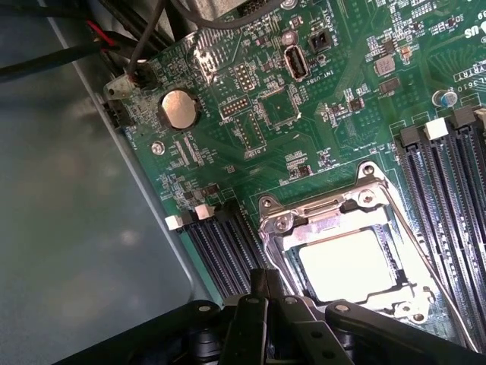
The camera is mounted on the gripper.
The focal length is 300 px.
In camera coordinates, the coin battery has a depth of 15.8 centimetres.
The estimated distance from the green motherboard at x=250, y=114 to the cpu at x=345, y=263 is 9.5 centimetres.
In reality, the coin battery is 2.3 centimetres wide.
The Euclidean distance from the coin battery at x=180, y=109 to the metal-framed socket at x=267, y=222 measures 7.8 centimetres.
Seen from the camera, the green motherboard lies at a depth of 15.5 centimetres.
